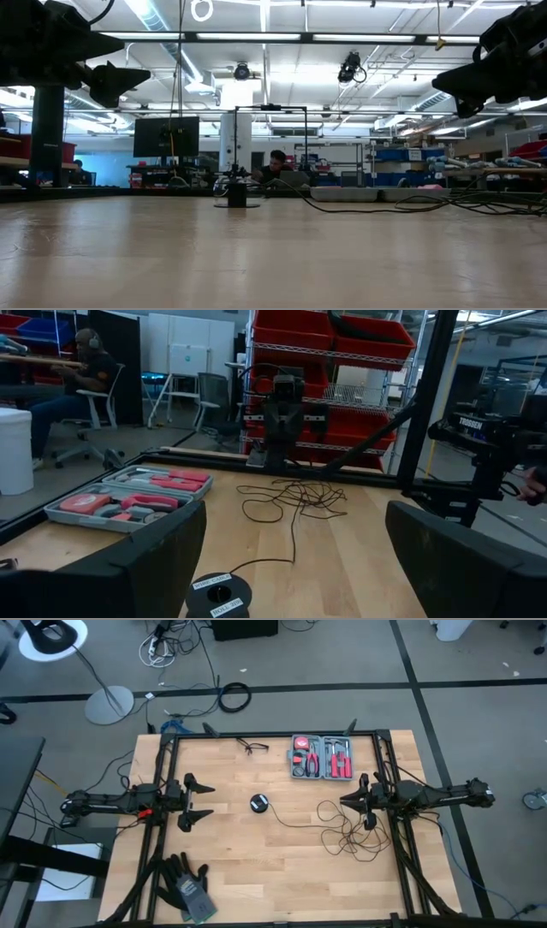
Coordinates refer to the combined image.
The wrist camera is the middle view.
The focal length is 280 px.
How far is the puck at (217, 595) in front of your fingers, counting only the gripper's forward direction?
Around 12.8 cm forward.
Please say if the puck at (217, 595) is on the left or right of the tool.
Hmm, left.
